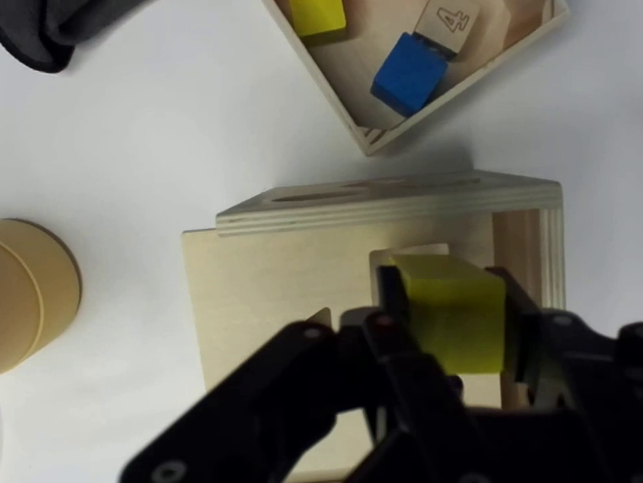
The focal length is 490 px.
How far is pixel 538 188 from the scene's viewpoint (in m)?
0.193

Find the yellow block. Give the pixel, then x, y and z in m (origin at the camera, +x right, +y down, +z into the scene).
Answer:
[453, 323], at (0.039, 0.024, 0.144)

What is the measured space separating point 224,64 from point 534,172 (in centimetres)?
21.9

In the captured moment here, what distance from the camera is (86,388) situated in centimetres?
37.4

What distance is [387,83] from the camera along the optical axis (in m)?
0.263

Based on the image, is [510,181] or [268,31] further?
[268,31]

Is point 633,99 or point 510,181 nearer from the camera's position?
point 510,181

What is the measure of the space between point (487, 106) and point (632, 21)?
4.15 inches

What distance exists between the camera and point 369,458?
8.6 centimetres

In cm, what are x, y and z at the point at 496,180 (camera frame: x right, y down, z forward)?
(8.5, -3.0, 23.4)

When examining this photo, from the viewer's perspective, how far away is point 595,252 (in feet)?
1.100

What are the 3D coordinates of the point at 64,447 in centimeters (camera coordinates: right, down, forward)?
(-19.4, 15.7, 38.5)

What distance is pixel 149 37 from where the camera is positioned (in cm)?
32.3

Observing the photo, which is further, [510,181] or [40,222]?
[40,222]

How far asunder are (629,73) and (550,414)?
30.7cm

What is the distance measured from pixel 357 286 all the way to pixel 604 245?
0.219 metres

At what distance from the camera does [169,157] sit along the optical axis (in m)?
0.337

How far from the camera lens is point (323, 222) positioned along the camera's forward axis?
0.198m
